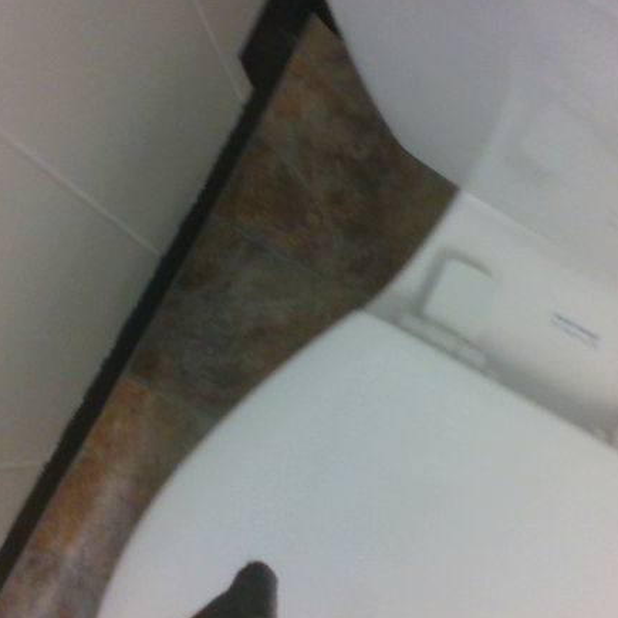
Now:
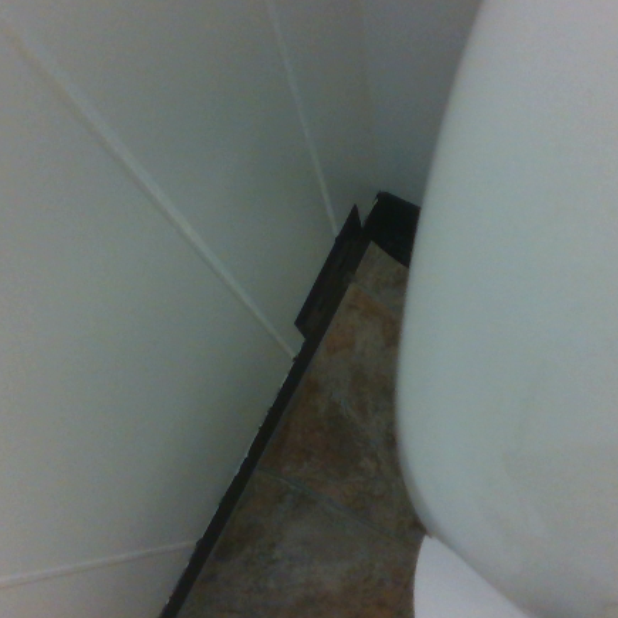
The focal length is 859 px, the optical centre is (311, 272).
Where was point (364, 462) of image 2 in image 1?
[308, 214]
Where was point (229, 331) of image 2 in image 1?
[177, 20]
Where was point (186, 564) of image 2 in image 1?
[152, 278]
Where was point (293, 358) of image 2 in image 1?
[242, 104]
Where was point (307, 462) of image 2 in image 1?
[259, 214]
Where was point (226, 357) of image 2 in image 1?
[176, 49]
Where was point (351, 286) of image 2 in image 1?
[297, 59]
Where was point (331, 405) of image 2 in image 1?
[280, 166]
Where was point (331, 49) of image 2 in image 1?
out of view
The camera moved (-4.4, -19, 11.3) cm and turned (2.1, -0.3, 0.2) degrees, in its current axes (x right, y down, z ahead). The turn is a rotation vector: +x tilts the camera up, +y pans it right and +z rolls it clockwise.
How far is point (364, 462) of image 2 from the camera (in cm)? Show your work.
Match in image 1: (308, 214)
Lens distortion: small
Without the rotation = (308, 214) rotated by (-2.1, 0.3, -0.2) degrees = (312, 246)
Shift in y = 246 - 462 = -216 px
Pixels from centre = 246 - 272 = -26 px
Depth = (focal length · move down - pixels from centre · move ahead) / shift = (859 · (-19) - (-26) · 11.3) / (-216) = (-16321 - (-293.8)) / (-216) = -16027.2 / (-216) = 74.2 cm
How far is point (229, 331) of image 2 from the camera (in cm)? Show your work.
Match in image 1: (177, 20)
Lens distortion: small
Without the rotation = (177, 20) rotated by (-2.1, 0.3, -0.2) degrees = (182, 54)
Shift in y = 54 - 331 = -277 px
Pixels from centre = 54 - 272 = -218 px
Depth = (focal length · move down - pixels from centre · move ahead) / shift = (859 · (-19) - (-218) · 11.3) / (-277) = (-16321 - (-2463.4)) / (-277) = -13857.6 / (-277) = 50.0 cm
